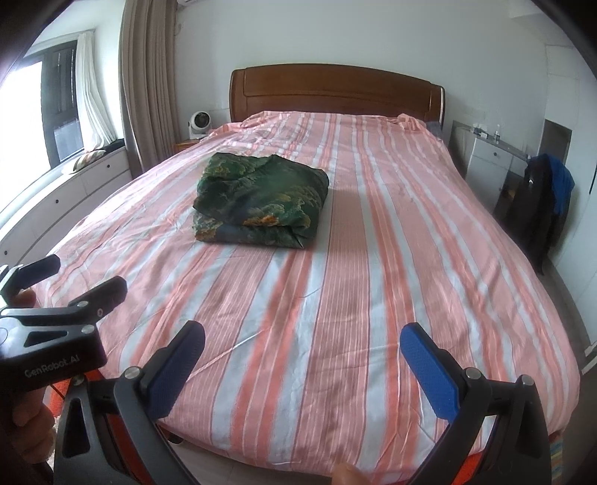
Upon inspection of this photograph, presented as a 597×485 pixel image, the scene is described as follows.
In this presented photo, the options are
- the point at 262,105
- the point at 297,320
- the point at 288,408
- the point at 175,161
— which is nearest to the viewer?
the point at 288,408

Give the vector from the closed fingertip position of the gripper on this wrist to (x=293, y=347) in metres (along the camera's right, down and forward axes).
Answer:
(-0.014, 0.094, 0.179)

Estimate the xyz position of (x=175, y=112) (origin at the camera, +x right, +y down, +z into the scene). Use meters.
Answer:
(-1.259, -1.402, 1.716)

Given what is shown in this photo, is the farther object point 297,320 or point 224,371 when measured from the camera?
point 297,320

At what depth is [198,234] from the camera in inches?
18.67

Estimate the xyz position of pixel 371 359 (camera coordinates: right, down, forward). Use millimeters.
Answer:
(97, 148, 292)

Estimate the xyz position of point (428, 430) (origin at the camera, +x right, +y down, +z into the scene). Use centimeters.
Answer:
(16.3, 22.8, 20.0)

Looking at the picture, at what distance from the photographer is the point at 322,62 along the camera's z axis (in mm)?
1386

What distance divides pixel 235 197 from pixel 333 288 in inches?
10.16

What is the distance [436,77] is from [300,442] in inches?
90.19

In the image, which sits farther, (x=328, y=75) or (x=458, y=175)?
(x=328, y=75)

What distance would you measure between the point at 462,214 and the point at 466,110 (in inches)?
63.71

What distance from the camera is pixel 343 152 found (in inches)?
42.78

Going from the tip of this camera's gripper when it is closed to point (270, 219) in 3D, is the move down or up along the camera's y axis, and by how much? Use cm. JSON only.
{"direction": "up", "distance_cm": 10.3}

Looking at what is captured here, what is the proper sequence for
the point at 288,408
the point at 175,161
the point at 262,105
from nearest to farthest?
the point at 288,408, the point at 175,161, the point at 262,105

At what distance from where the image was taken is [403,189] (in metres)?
0.761

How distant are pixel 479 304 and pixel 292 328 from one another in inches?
14.63

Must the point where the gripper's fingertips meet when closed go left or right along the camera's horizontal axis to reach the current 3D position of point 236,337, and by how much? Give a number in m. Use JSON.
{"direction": "left", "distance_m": 0.098}

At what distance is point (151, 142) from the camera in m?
1.602

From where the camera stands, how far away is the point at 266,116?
5.133 feet

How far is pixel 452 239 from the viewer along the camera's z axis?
529 millimetres

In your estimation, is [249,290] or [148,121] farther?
[148,121]

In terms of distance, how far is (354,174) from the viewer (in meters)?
0.846

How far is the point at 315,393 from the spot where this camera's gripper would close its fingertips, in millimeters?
189

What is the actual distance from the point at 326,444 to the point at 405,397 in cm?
12.2

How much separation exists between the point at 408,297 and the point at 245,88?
1.959 meters

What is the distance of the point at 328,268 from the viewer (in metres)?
0.436
